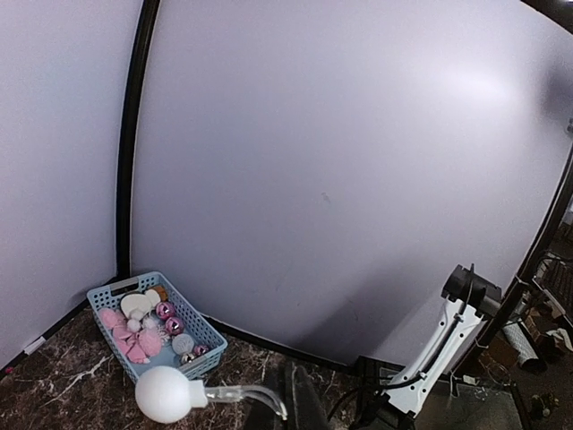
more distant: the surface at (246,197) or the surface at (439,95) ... surface at (246,197)
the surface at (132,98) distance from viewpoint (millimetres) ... 642
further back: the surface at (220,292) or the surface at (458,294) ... surface at (220,292)
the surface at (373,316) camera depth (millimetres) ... 704
